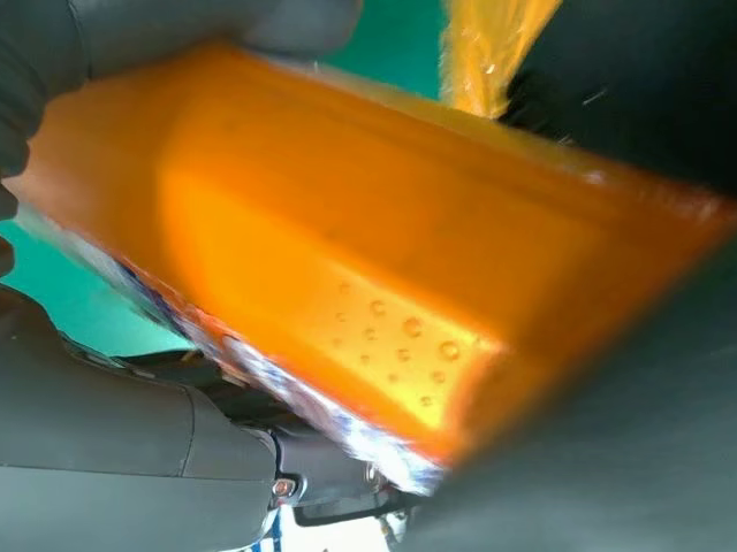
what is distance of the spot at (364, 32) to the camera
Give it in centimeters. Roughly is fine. 24 centimeters
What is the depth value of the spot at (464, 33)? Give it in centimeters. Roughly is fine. 25 centimeters
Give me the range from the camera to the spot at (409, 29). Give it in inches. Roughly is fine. 9 inches
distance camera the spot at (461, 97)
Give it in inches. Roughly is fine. 11 inches
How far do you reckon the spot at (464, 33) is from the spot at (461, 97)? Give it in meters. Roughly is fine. 0.04 meters
